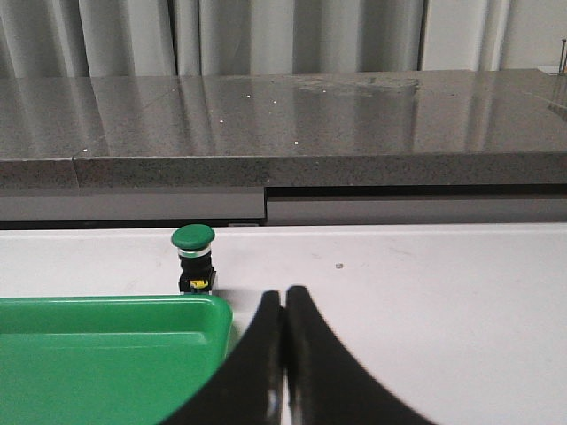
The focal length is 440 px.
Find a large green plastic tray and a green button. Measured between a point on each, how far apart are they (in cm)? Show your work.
Large green plastic tray: pixel (99, 359), depth ≈ 36.2 cm
Green button: pixel (193, 236), depth ≈ 38.8 cm
Offset in the image plane ≈ 12.2 cm
Depth offset = 38.8 - 36.2 = 2.6 cm
Straight-line distance = sqrt(offset in the image plane^2 + depth offset^2) = sqrt(12.2^2 + 2.6^2) = 12.5 cm
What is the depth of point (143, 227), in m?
0.58
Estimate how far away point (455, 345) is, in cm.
36.9
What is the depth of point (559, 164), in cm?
50.9
